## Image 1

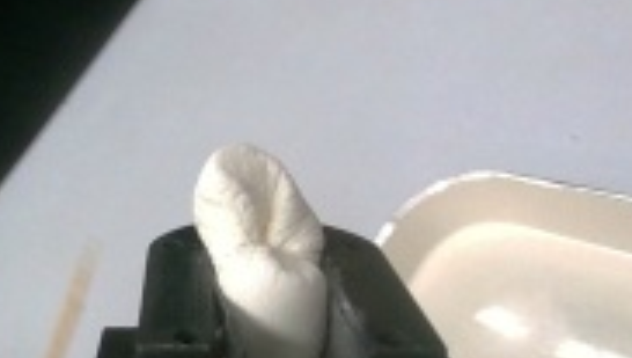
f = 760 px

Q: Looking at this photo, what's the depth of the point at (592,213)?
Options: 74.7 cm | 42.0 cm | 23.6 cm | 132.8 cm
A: 23.6 cm
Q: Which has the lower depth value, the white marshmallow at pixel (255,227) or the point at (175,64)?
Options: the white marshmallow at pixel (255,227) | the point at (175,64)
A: the white marshmallow at pixel (255,227)
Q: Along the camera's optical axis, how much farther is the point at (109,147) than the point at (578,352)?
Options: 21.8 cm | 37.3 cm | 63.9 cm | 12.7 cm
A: 21.8 cm
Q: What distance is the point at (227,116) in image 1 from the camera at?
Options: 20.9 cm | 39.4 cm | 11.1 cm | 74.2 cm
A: 39.4 cm
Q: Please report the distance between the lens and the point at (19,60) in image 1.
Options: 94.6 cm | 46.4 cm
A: 94.6 cm
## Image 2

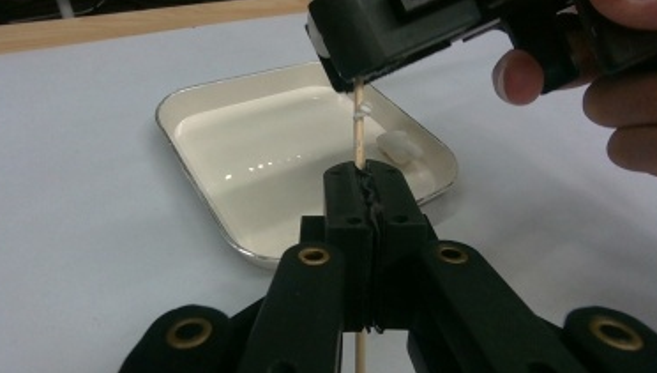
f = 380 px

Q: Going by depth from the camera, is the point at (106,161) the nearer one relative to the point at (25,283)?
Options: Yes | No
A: No
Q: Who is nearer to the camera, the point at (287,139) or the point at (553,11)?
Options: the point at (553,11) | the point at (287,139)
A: the point at (553,11)
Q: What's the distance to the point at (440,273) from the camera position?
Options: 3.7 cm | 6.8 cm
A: 6.8 cm
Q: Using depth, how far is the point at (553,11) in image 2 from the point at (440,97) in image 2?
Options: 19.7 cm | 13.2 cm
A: 19.7 cm
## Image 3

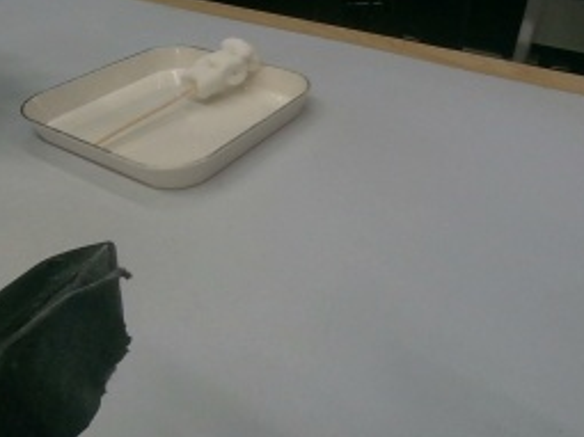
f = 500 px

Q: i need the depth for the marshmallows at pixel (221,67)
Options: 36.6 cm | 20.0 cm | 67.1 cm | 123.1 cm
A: 36.6 cm
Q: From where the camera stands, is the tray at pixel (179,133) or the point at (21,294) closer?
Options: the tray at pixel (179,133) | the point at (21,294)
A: the point at (21,294)
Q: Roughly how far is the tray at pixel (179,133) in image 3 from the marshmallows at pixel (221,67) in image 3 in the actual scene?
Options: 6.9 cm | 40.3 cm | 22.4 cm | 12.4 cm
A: 6.9 cm
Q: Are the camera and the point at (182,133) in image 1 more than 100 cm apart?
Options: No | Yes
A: No
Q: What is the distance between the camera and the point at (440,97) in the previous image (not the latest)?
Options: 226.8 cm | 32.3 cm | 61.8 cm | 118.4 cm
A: 32.3 cm
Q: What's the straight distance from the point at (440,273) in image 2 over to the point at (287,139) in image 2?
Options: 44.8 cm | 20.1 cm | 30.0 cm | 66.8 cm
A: 20.1 cm
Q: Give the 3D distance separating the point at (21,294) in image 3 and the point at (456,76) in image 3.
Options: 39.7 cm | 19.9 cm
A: 39.7 cm
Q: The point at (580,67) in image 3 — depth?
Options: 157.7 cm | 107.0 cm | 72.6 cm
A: 157.7 cm
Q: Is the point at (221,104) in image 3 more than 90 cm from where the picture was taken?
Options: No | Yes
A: No
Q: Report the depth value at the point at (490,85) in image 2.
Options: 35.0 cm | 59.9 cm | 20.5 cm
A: 35.0 cm
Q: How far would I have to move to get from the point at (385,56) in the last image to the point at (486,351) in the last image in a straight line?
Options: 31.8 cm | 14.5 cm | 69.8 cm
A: 31.8 cm
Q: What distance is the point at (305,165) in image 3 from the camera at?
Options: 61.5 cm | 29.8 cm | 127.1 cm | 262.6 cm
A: 29.8 cm
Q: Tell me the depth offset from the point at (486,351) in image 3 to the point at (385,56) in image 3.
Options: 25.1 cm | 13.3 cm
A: 25.1 cm
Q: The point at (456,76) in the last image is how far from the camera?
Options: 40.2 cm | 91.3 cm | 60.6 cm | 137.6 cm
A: 40.2 cm
